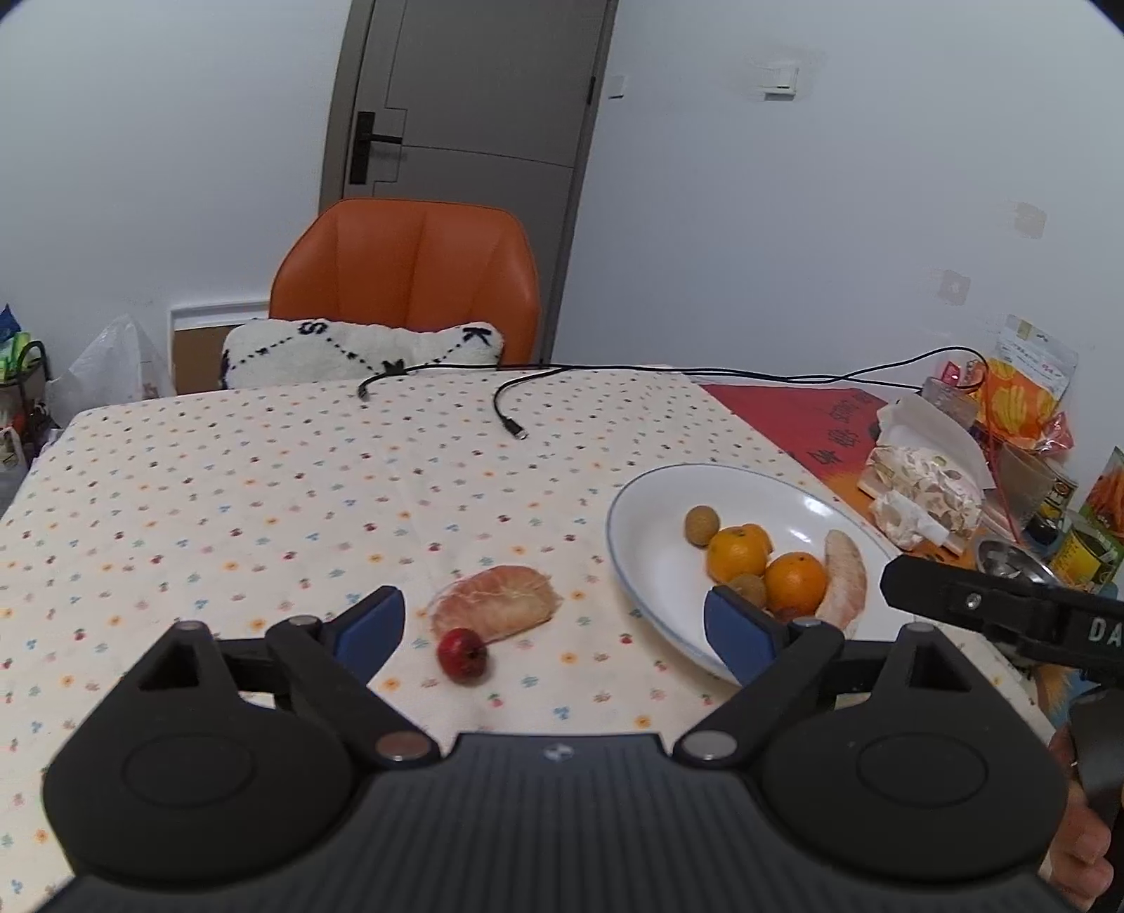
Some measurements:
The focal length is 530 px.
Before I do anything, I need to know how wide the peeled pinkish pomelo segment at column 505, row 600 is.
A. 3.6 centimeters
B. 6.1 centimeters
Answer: A.
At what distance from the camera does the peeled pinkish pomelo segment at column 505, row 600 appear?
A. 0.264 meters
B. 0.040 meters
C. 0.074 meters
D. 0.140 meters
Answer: A.
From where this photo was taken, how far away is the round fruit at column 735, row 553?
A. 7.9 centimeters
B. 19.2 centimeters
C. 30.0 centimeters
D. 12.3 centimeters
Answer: C.
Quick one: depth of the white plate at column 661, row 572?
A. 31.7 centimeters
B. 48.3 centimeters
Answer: A.
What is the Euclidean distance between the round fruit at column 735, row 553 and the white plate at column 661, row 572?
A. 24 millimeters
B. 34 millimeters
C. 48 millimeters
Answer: C.
